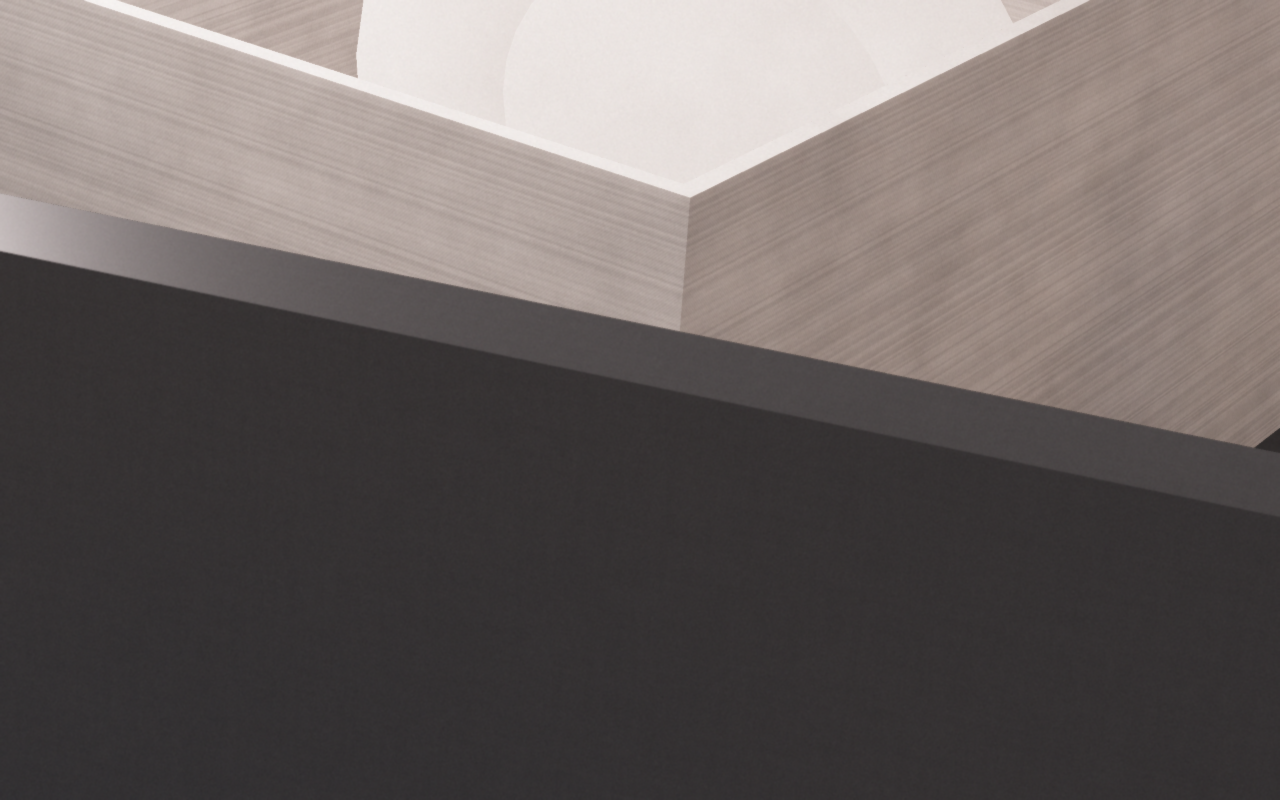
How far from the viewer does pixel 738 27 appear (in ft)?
3.673

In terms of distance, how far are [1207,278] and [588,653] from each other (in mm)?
665

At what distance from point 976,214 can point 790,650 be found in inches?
19.23

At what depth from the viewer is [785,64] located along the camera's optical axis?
111.9cm

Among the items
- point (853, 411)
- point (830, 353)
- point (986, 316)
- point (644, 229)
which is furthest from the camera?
point (986, 316)

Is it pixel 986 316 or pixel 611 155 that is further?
pixel 611 155

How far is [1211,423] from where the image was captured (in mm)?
1173

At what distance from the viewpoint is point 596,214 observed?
0.840m

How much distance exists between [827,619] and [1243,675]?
61 mm

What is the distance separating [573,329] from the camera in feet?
1.616

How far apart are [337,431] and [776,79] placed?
63.5 centimetres

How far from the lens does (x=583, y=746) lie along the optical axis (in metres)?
0.506

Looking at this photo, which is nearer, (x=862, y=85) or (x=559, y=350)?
(x=559, y=350)

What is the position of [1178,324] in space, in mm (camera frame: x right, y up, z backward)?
(183, 26, -1118)

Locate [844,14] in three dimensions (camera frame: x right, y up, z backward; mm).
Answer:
(71, 133, -1134)

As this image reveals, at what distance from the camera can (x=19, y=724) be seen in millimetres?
541

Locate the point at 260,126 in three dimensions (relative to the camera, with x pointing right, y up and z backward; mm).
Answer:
(-104, 75, -899)

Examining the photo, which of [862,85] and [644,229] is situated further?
[862,85]

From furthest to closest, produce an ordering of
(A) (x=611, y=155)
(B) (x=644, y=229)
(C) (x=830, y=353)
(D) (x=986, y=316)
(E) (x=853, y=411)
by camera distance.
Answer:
(A) (x=611, y=155) → (D) (x=986, y=316) → (C) (x=830, y=353) → (B) (x=644, y=229) → (E) (x=853, y=411)

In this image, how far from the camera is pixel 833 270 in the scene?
35.29 inches

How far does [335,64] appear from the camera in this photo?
134.0 cm

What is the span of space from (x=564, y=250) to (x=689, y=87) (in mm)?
265

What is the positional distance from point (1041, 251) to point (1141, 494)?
0.554 m
